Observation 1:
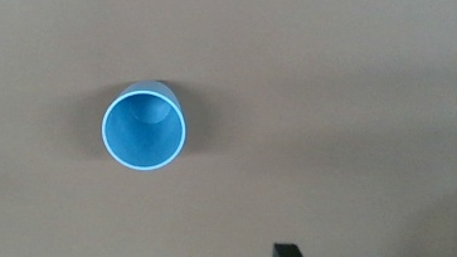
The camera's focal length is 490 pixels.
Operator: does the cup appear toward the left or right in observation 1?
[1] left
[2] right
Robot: 1
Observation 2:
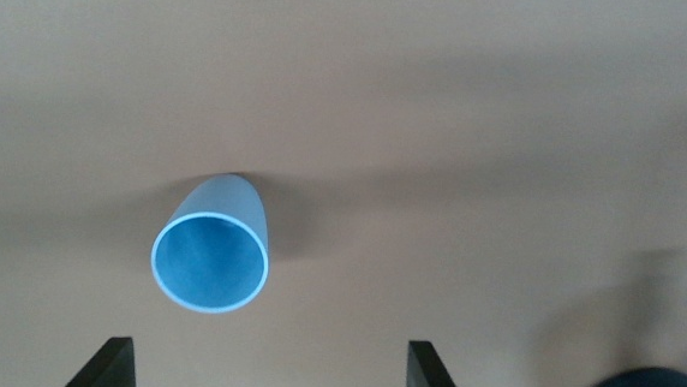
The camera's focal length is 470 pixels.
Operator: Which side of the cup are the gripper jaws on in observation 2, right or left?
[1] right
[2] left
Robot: 1
